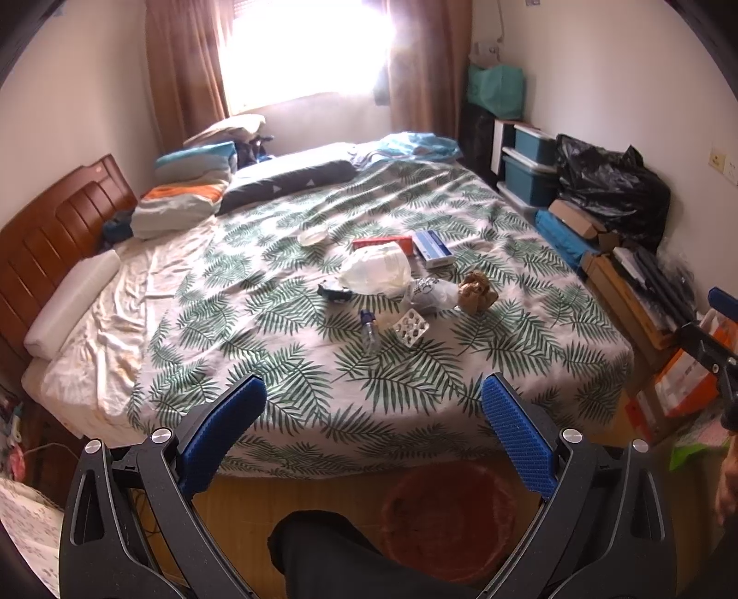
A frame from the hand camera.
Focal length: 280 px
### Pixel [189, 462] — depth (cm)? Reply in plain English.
The depth of pixel [189, 462] is 6.4 cm.

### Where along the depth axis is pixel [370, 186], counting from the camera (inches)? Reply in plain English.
The depth of pixel [370, 186] is 37.9 in.

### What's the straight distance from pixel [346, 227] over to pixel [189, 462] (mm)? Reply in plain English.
The distance separating pixel [346, 227] and pixel [189, 462] is roughly 760 mm.

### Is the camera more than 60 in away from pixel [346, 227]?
No.

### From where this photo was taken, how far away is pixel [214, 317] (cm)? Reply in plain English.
The camera is separated from pixel [214, 317] by 58.7 cm.

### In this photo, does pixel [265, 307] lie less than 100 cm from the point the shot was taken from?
Yes.

